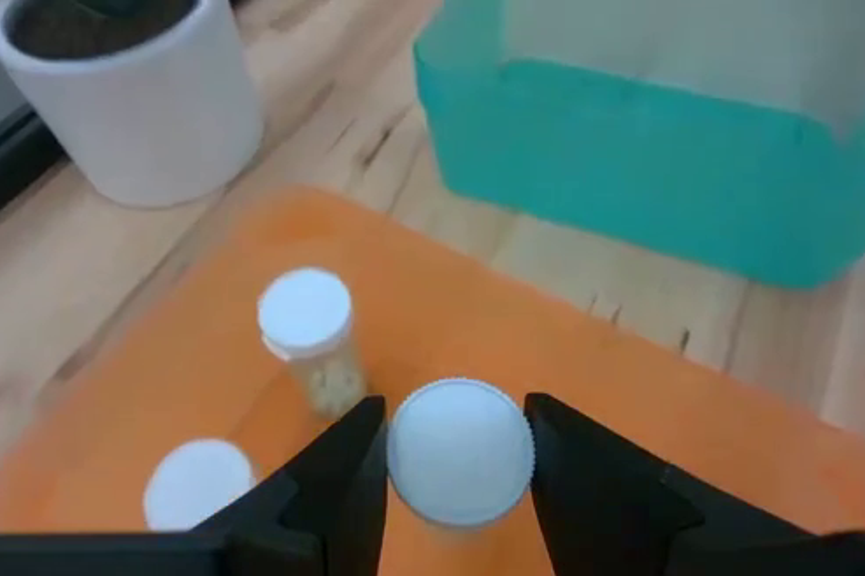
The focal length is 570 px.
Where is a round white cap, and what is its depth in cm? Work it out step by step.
Location: (460, 436)
Edges: (461, 380), (461, 525)
Span in the image = 525 - 380 = 145 px
Real span ≈ 2.4 cm
Depth = focal length · real span / span in the image = 570 · 2.4 / 145 = 9.4 cm
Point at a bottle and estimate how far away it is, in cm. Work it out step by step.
Location: (304, 301)
Edges: (271, 352), (351, 337)
Span in the image = √((351 - 271)² + (352 - 337)²) = 81 px
Real span ≈ 2.2 cm
Depth = focal length · real span / span in the image = 570 · 2.2 / 81 = 15.5 cm
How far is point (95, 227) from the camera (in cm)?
26.9
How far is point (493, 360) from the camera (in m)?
0.218
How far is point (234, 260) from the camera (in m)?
0.253
